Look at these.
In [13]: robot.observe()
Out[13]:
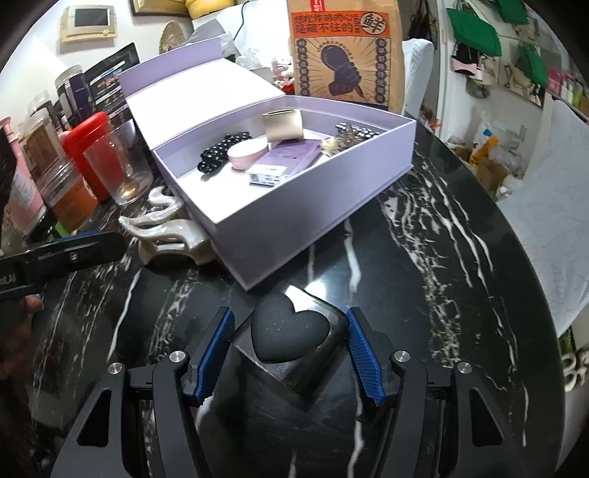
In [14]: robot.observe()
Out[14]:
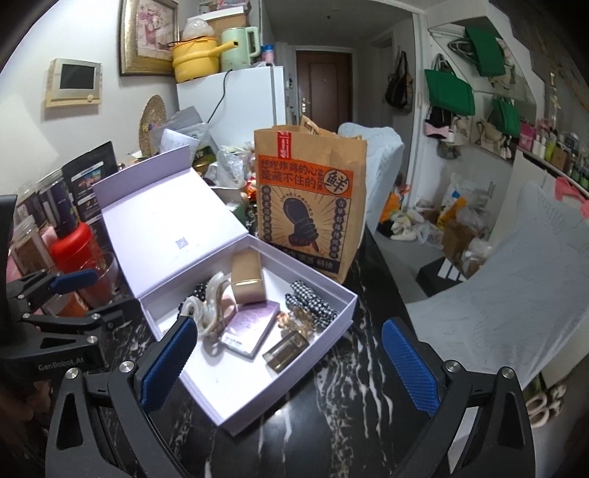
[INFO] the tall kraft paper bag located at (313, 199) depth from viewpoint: 30.2 centimeters
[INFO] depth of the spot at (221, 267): 37.3 centimeters
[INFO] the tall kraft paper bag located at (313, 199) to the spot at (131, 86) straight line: 89.4 centimeters
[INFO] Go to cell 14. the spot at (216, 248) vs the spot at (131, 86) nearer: the spot at (216, 248)
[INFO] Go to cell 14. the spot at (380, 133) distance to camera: 60.2 centimeters
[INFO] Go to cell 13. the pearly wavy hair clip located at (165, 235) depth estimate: 14.9 centimeters
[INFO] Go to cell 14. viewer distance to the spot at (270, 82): 79.2 centimeters
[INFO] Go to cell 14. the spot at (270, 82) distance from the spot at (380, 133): 55.9 centimeters
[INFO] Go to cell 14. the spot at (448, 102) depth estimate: 107.4 centimeters
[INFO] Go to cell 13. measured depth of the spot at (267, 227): 12.9 centimeters
